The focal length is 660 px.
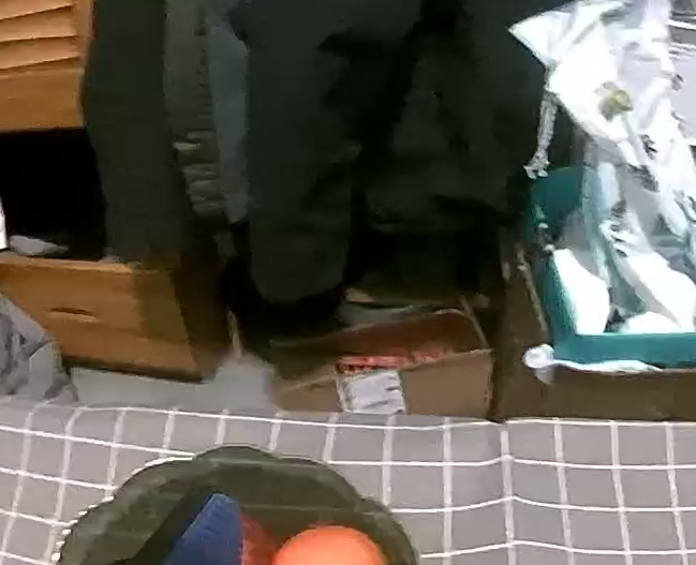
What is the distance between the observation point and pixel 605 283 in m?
0.637

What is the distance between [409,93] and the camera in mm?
666

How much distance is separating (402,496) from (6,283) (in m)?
0.778

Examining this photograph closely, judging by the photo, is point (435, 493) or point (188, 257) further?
point (188, 257)

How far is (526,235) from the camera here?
2.260ft

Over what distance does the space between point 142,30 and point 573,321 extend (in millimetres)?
486

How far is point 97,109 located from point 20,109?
19.0 cm

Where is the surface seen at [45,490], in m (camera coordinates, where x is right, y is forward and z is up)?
(-0.235, 0.440, -0.148)

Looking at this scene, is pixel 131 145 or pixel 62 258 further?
pixel 62 258

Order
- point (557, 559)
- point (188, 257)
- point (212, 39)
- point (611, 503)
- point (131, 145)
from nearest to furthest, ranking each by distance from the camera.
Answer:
point (557, 559), point (611, 503), point (212, 39), point (131, 145), point (188, 257)

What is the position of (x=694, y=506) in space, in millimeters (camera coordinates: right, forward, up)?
(231, 386, -156)

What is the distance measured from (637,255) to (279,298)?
36.0cm

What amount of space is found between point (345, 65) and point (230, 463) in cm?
32.7

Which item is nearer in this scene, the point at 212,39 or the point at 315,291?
the point at 212,39

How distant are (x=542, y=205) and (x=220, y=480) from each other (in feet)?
1.557

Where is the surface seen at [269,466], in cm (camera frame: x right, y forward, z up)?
(-5.4, 41.6, -11.8)

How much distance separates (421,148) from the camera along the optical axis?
0.679 m

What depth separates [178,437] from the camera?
0.461m

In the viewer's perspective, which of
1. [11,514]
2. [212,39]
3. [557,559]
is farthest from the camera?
[212,39]

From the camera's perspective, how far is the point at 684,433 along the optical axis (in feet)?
1.362

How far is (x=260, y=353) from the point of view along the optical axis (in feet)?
3.379

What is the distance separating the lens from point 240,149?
2.006ft

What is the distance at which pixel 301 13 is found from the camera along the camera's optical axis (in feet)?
1.663
